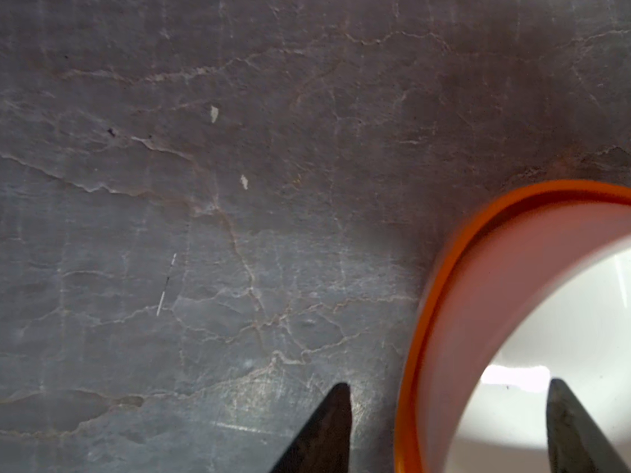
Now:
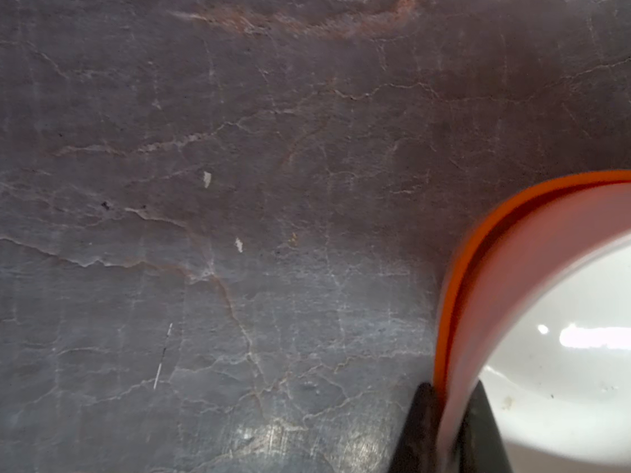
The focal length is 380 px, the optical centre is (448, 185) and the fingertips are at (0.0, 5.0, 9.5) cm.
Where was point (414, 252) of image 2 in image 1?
[417, 202]
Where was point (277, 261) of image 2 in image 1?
[282, 201]
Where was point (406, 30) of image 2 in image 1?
out of view
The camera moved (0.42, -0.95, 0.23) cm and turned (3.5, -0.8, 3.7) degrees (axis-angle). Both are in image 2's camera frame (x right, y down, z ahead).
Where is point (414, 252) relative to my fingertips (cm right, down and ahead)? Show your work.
Match in image 1: (417, 202)
Lens distortion: small, but non-square pixels can throw off triangulation
Depth by eye ≈ 16.9 cm
Right of the camera ≈ -1.5 cm
Down from the camera ≈ 2.8 cm
Offset = (right, down, depth) - fingertips = (-1.5, 2.8, 16.9) - (0.0, 5.0, 9.5) = (-1.5, -2.2, 7.4) cm
Is that point where the fingertips would close? no
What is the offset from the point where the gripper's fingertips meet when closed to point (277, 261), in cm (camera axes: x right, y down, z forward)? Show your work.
Match in image 1: (282, 201)
Lens distortion: small, but non-square pixels can throw off triangulation
Depth by eye ≈ 16.1 cm
Right of the camera ≈ -7.3 cm
Down from the camera ≈ 3.0 cm
Offset = (right, down, depth) - fingertips = (-7.3, 3.0, 16.1) - (0.0, 5.0, 9.5) = (-7.3, -2.0, 6.6) cm
Is that point where the fingertips would close? no
